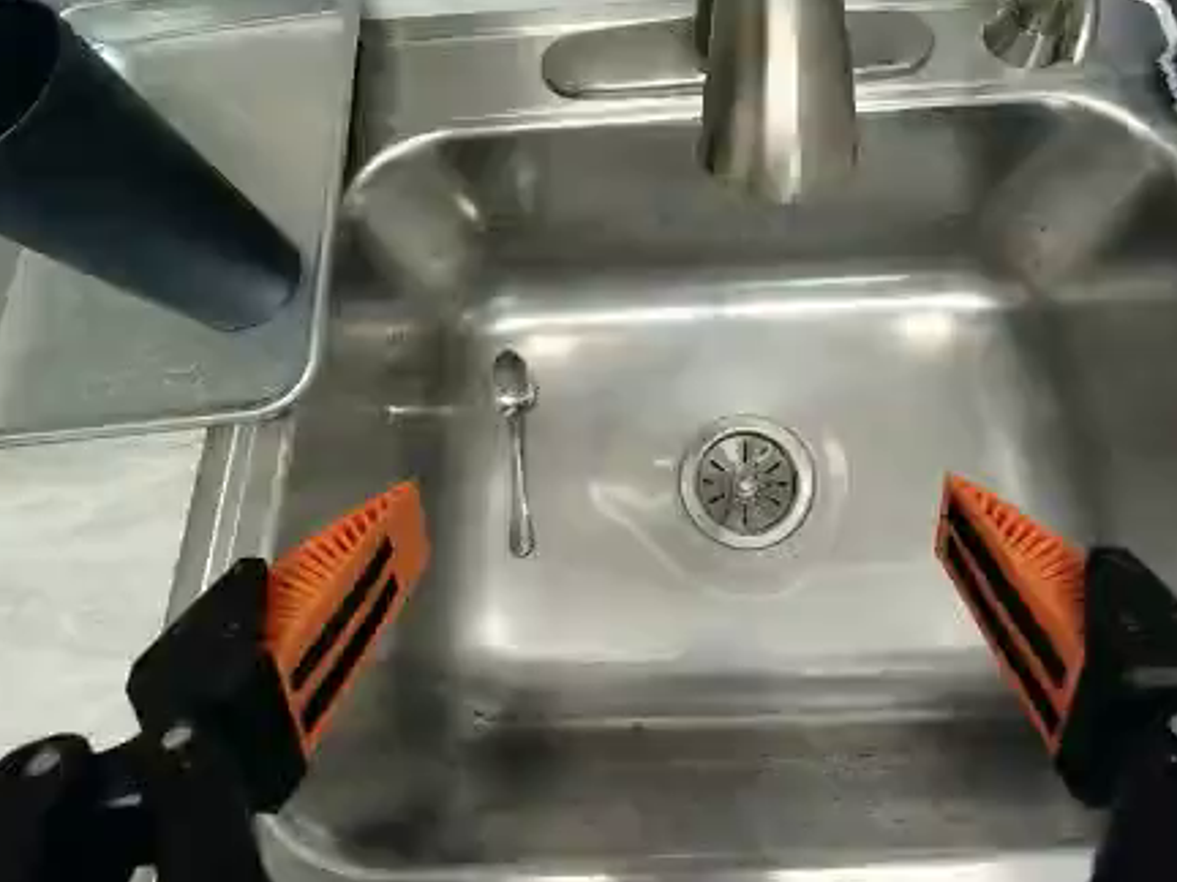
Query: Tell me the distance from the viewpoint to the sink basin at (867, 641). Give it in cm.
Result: 48.9 centimeters
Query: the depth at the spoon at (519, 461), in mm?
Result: 557 millimeters
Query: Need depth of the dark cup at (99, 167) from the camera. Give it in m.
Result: 0.258 meters
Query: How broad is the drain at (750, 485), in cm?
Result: 10.8 centimeters
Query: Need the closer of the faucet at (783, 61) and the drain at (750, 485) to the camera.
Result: the faucet
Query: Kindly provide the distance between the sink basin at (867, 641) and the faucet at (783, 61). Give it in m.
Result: 0.439 meters
